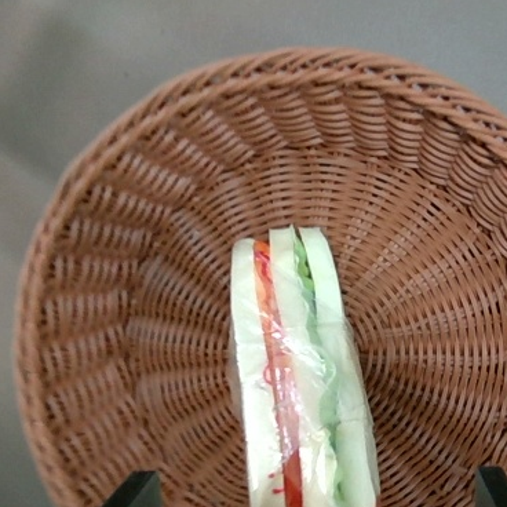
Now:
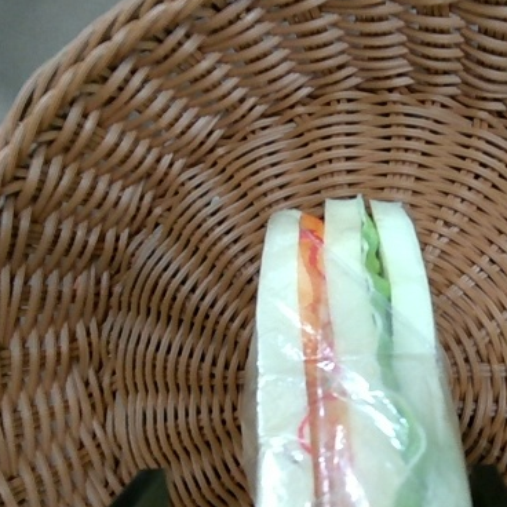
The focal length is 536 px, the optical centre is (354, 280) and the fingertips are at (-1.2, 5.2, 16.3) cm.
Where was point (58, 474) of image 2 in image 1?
[109, 431]
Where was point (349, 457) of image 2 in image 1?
[293, 382]
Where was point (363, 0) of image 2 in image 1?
[278, 100]
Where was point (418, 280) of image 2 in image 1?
[331, 278]
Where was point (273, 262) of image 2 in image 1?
[238, 275]
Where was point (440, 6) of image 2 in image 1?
[328, 100]
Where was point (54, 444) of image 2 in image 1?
[103, 411]
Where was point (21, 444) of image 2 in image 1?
[82, 412]
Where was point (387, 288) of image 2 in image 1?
[312, 285]
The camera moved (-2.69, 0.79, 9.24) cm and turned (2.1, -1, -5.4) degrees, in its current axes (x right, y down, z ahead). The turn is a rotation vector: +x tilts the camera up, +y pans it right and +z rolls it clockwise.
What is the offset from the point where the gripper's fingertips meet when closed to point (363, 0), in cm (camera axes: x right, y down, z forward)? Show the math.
Same point in image 1: (278, 100)
Lens distortion: small
Without the rotation = (278, 100) rotated by (-2.1, 1, 5.4) degrees = (304, 116)
Parallax in y = 116 - 0 = 116 px
Pixels from centre = 116 - 280 = -164 px
Depth = (focal length * move down - pixels from centre * move ahead) / parallax = (536 * 0.79 - (-164) * 9.24) / 116 = (423.44 - (-1515.36)) / 116 = 1938.8 / 116 = 16.7 cm
Right of the camera = (x - centre x) * depth / focal length = (363 - 354) * 16.7 / 536 = 0.3 cm
Down from the camera = (y - centre y) * depth / focal length = (0 - 280) * 16.7 / 536 = -8.7 cm
From the fingertips = (right, down, depth) - fingertips = (0.3, -8.7, 16.7) - (-1.2, 5.2, 16.3) = (1.5, -13.9, 0.4) cm
Would closing now pinch that exact spot? no
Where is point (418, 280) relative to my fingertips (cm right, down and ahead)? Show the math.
Same point in image 1: (331, 278)
Lens distortion: small
Without the rotation = (331, 278) rotated by (-2.1, 1, 5.4) degrees = (340, 296)
Parallax in x = 340 - 418 = -78 px
Pixels from centre = 340 - 354 = -14 px
Depth = (focal length * move right - pixels from centre * move ahead) / parallax = (536 * (-2.69) - (-14) * 9.24) / (-78) = (-1441.84 - (-129.36)) / (-78) = -1312.48 / (-78) = 16.8 cm
Right of the camera = (x - centre x) * depth / focal length = (418 - 354) * 16.8 / 536 = 2.0 cm
Down from the camera = (y - centre y) * depth / focal length = (280 - 280) * 16.8 / 536 = 0.0 cm
From the fingertips = (right, down, depth) - fingertips = (2.0, 0.0, 16.8) - (-1.2, 5.2, 16.3) = (3.2, -5.2, 0.5) cm
Would closing now pinch that exact spot? no
